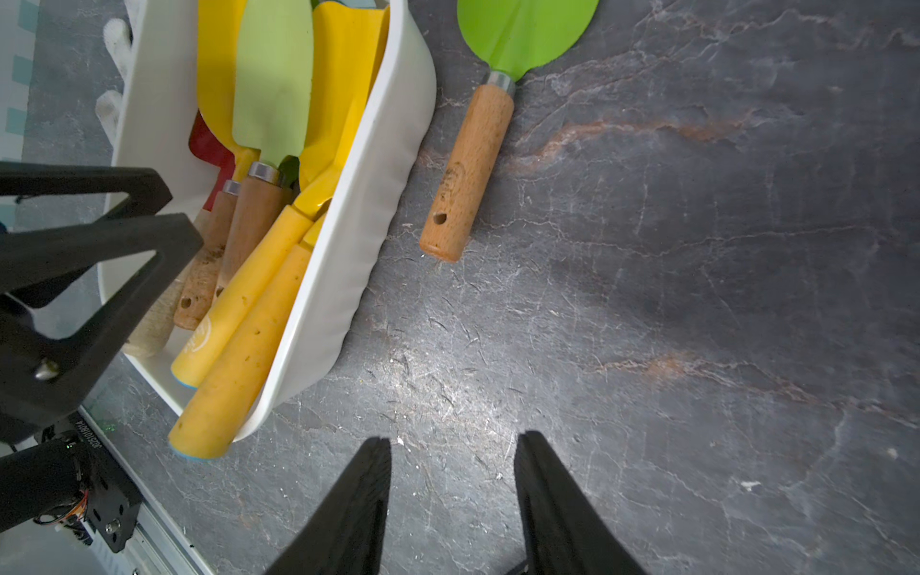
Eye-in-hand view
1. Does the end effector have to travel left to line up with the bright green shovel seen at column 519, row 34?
no
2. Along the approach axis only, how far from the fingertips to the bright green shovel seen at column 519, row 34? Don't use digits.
thirteen centimetres
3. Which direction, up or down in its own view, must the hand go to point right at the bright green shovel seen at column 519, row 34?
up
